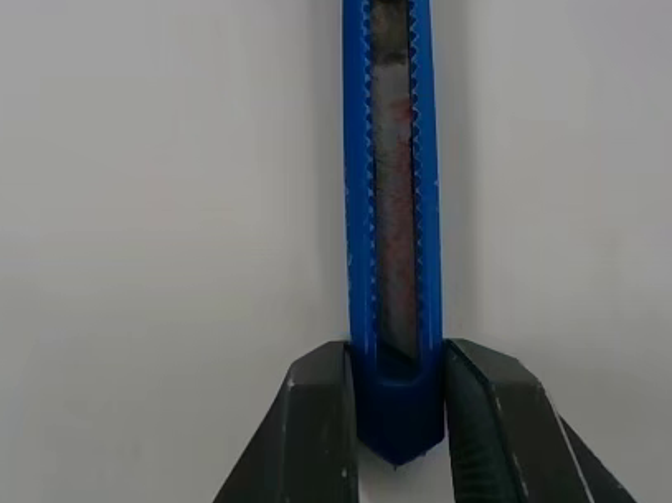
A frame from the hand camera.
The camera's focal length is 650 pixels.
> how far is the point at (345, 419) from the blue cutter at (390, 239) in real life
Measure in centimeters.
Roughly 3.5 centimetres in a straight line.
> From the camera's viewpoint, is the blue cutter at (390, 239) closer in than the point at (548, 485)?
No.
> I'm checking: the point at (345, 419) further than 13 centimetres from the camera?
No.
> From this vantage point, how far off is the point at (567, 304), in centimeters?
I'd estimate 10.2 centimetres.
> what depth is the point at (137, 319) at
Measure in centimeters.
About 10.2 centimetres from the camera.
